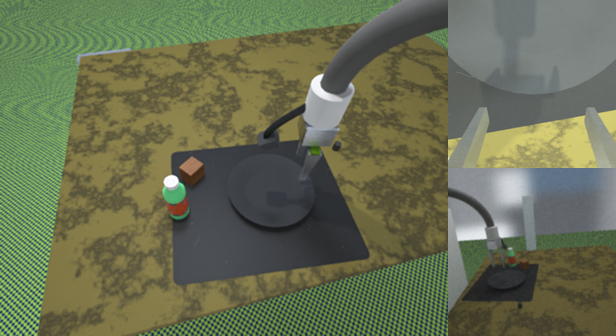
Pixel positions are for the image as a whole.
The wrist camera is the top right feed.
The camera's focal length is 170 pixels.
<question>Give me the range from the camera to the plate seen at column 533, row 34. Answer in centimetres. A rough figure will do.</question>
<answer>Its depth is about 20 centimetres.</answer>
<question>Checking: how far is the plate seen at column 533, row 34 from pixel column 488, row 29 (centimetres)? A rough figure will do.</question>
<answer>Roughly 5 centimetres in a straight line.</answer>
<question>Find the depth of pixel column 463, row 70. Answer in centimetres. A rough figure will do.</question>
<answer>23 centimetres.</answer>
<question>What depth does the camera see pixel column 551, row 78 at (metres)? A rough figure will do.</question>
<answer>Approximately 0.22 metres.</answer>
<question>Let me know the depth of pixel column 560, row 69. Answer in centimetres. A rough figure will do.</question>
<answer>That's 22 centimetres.</answer>
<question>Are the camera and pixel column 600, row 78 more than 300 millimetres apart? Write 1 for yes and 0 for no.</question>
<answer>0</answer>
